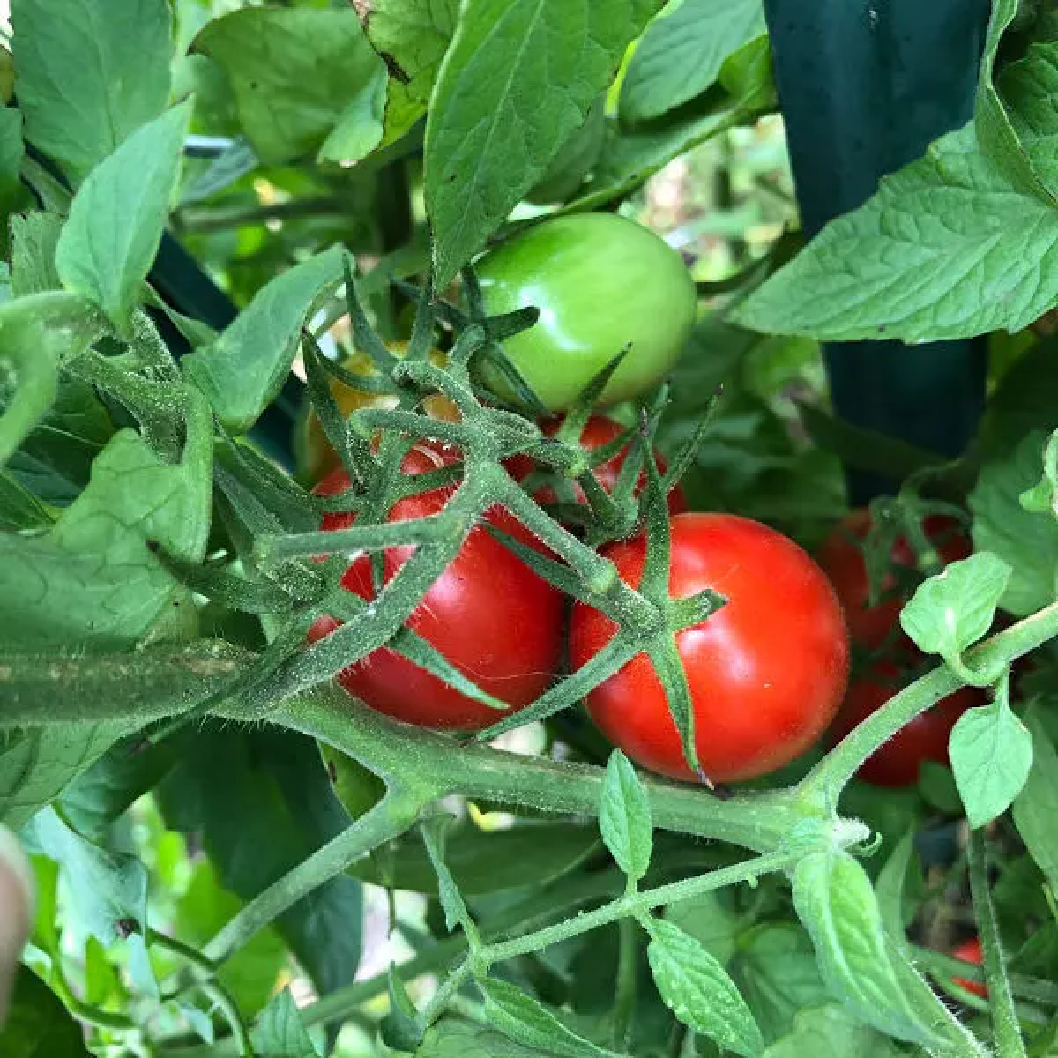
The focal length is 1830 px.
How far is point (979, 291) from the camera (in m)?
0.236
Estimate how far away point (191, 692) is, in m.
0.194
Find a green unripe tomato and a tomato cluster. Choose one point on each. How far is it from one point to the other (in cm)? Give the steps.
Green unripe tomato: pixel (591, 304), depth ≈ 24.7 cm
Tomato cluster: pixel (521, 612), depth ≈ 23.5 cm
Difference across the image ≈ 4.2 cm
Depth difference = 24.7 - 23.5 = 1.2 cm
Total distance = √(difference across the image² + depth difference²) = √(4.2² + 1.2²) = 4.4 cm
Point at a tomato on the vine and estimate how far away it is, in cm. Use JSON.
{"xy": [457, 619], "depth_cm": 22.9}
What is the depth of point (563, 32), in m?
0.208
